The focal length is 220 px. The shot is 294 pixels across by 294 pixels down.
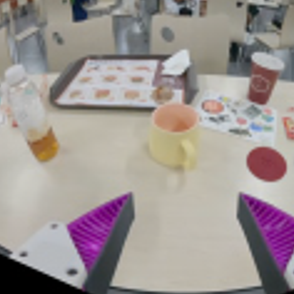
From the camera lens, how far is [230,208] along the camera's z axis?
34.6 cm

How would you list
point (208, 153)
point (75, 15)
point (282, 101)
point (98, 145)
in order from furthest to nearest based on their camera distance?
point (75, 15) → point (282, 101) → point (98, 145) → point (208, 153)

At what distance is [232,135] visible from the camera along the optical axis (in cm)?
45.8

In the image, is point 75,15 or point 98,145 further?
point 75,15

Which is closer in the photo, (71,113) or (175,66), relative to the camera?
(71,113)

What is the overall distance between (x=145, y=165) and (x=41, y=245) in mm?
342

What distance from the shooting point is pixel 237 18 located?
57.14 inches

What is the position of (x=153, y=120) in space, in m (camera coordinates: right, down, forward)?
(0.010, -0.045, 0.377)

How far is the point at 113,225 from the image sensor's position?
0.373 ft

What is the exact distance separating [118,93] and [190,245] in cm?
42.9

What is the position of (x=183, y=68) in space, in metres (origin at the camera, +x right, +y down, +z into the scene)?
(0.105, -0.236, 0.621)

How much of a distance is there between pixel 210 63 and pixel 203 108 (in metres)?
0.453

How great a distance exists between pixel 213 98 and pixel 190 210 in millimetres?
331

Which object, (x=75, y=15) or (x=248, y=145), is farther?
(x=75, y=15)

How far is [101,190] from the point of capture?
1.286ft

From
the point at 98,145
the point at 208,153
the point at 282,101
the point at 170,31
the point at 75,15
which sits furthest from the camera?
the point at 75,15

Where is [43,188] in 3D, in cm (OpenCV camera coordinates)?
(-21.1, 8.8, 39.8)

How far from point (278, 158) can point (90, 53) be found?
84.8 cm

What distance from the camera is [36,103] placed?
1.190 feet

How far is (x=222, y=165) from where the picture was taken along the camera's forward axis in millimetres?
408

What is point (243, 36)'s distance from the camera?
155.2 centimetres

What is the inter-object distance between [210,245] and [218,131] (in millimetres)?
264

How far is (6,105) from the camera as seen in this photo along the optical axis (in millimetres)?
527
